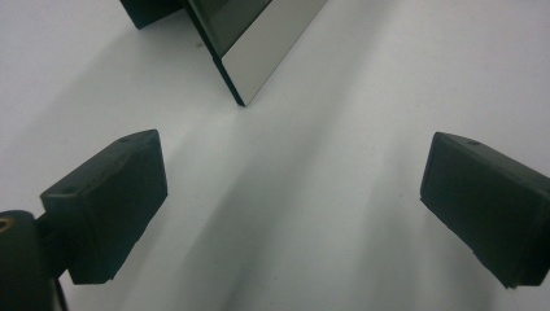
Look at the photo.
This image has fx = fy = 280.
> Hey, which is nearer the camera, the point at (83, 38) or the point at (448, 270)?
the point at (448, 270)
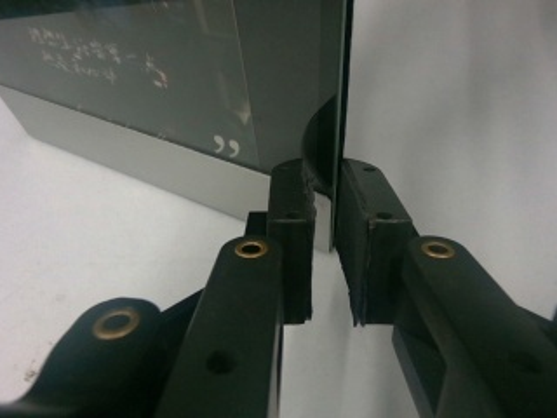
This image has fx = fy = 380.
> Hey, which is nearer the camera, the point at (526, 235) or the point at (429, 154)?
the point at (526, 235)
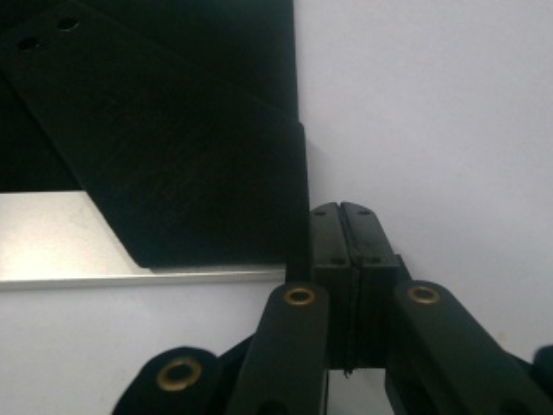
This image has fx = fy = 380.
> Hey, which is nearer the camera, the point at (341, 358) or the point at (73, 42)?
the point at (341, 358)
